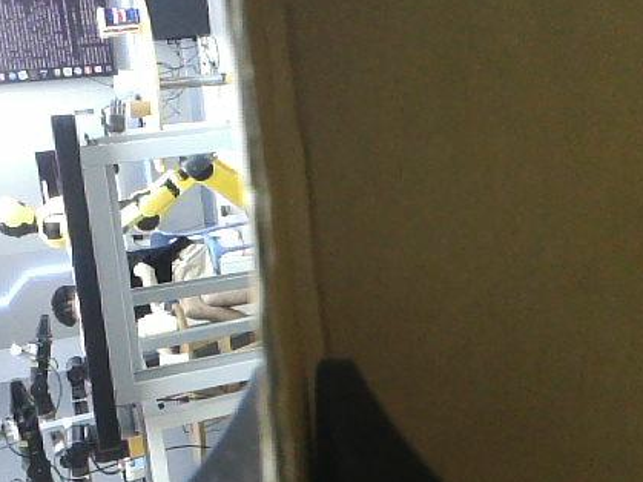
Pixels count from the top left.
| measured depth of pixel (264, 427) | 9 centimeters |
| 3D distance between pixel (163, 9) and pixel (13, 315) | 217 centimeters |
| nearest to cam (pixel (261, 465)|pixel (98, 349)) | pixel (261, 465) |
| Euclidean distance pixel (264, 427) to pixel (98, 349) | 178 centimeters |
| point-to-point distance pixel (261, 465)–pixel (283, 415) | 1 centimeter |
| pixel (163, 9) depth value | 445 centimeters |
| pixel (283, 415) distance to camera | 10 centimeters |
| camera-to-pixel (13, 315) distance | 487 centimeters |
